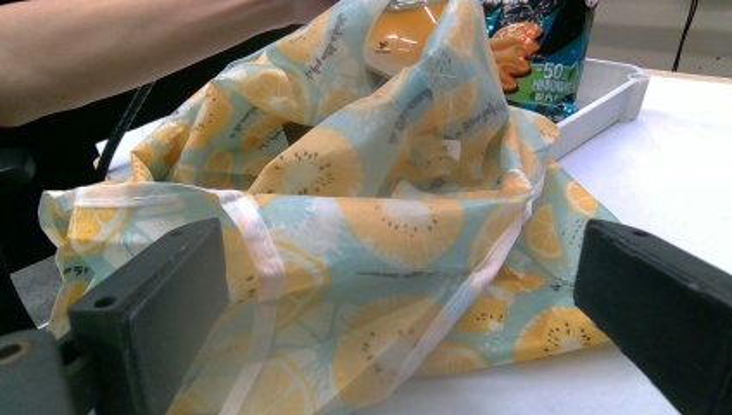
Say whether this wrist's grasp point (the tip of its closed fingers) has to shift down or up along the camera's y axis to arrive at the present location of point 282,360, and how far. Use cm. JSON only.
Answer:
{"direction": "down", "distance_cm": 5.0}

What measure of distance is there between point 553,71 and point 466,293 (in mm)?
275

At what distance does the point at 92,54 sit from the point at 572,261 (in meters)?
0.36

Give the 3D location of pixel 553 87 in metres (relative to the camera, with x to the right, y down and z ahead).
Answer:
(0.172, -0.109, 0.341)

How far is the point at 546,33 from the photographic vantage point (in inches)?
13.07

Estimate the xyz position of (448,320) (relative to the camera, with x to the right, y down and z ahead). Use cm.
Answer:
(3.3, 4.5, 15.0)

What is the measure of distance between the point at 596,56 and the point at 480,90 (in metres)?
1.51

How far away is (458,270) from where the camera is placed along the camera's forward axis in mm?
151

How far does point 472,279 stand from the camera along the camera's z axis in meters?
0.15

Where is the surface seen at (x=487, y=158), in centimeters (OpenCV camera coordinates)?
(6.3, -2.5, 19.4)

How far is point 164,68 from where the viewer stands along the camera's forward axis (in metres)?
0.31

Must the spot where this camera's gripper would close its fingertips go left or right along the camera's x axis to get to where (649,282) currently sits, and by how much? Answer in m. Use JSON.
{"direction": "right", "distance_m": 0.045}

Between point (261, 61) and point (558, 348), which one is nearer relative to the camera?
point (558, 348)

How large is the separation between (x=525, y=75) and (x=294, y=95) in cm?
22.5

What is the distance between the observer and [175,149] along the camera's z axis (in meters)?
0.25

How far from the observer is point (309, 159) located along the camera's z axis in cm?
14.6

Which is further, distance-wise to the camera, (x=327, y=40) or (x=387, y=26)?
(x=327, y=40)

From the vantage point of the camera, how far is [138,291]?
0.06m

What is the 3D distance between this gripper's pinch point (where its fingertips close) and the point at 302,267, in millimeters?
35

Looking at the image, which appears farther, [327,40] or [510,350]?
[327,40]

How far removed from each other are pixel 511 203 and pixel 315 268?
0.09 metres

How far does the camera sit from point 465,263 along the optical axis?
0.15 m

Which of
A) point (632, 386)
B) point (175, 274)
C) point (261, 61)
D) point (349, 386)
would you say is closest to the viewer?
point (175, 274)

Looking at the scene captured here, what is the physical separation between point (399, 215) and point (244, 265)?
5.6cm

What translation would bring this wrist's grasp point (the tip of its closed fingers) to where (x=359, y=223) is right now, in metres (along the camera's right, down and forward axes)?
(-0.011, -0.001, 0.018)

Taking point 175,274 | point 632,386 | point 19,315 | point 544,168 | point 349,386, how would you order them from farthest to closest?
point 19,315, point 544,168, point 632,386, point 349,386, point 175,274

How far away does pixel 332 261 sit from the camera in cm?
12.8
